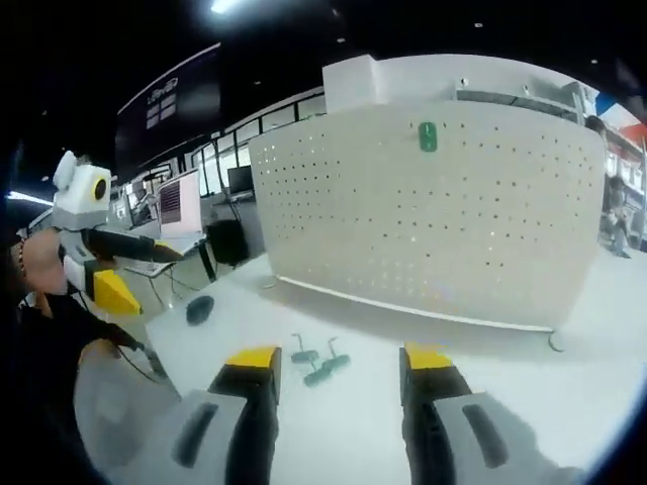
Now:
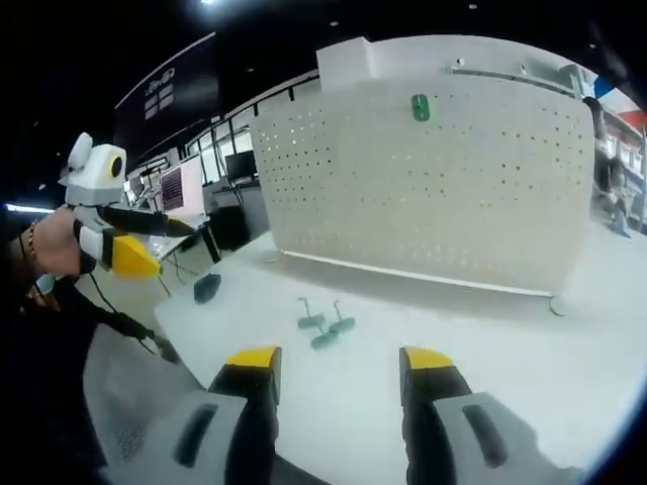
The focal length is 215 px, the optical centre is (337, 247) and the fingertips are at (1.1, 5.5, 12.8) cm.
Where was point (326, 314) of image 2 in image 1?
[319, 351]
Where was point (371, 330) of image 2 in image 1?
[366, 365]
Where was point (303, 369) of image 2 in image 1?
[297, 402]
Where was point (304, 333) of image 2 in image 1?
[297, 368]
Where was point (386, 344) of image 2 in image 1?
[382, 375]
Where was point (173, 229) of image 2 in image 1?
[159, 255]
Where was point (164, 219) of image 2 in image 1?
[150, 245]
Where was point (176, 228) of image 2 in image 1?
[162, 254]
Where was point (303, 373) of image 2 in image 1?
[298, 405]
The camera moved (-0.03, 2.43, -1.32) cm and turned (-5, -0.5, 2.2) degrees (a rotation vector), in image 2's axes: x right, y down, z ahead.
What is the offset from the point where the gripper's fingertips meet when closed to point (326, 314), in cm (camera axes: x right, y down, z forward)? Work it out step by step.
Same point in image 1: (319, 351)
Lens distortion: too large to triangulate
Depth ~ 35.4 cm
Right of the camera ~ -1.9 cm
Down from the camera ~ 11.4 cm
From the fingertips = (right, down, depth) - fingertips = (-1.9, 11.4, 35.4) - (1.1, 5.5, 12.8) = (-3.0, 5.9, 22.6) cm
Between the fingers? no
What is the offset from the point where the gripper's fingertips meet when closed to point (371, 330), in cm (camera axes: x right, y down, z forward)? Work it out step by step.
Same point in image 1: (366, 365)
Lens distortion: too large to triangulate
Depth ~ 30.7 cm
Right of the camera ~ 5.2 cm
Down from the camera ~ 12.7 cm
From the fingertips = (right, down, depth) - fingertips = (5.2, 12.7, 30.7) - (1.1, 5.5, 12.8) = (4.1, 7.2, 17.9) cm
Between the fingers? no
